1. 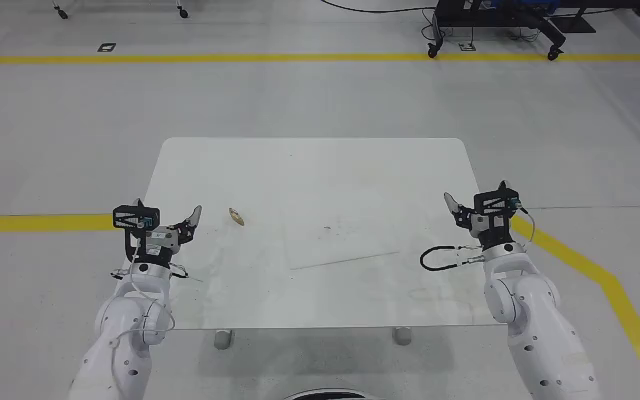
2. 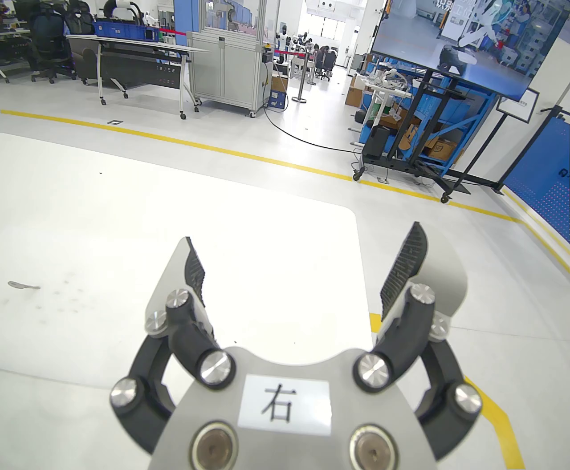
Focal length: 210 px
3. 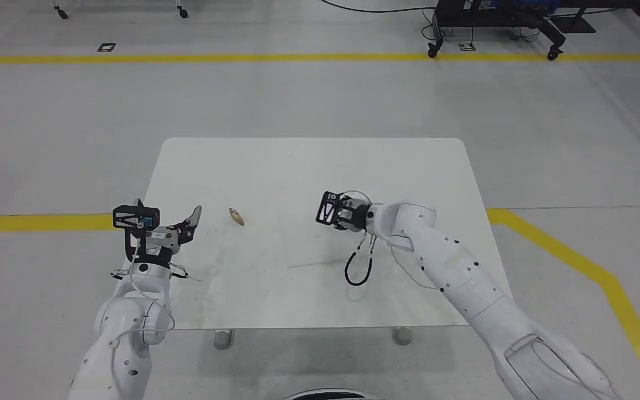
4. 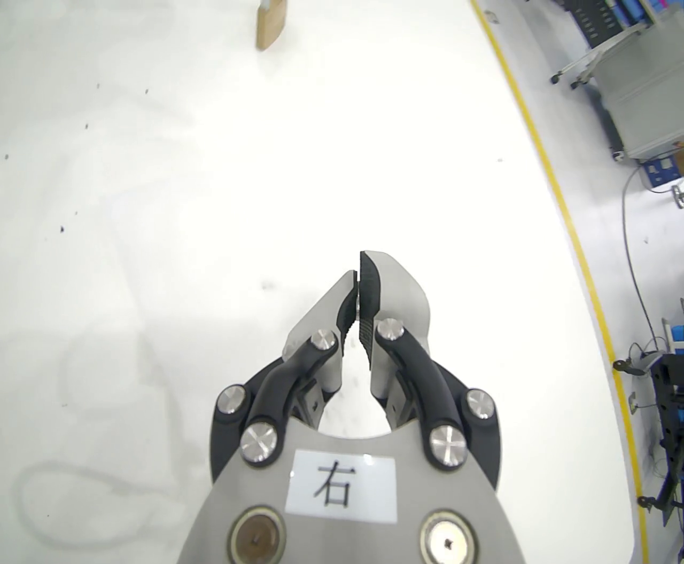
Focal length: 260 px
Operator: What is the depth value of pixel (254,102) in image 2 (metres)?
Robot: Roughly 3.07 m from the viewpoint.
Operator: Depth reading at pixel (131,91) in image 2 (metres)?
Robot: The camera is 3.05 m from pixel (131,91) in image 2.
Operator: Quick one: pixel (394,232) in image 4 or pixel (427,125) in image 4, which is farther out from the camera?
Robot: Pixel (427,125) in image 4 is the farther one.
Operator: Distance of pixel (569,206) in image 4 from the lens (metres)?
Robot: Estimated at 1.66 m.
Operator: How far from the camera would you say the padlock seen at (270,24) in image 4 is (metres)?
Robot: Depth: 0.20 m.
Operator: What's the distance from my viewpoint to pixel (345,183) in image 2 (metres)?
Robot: Somewhere near 2.08 m.
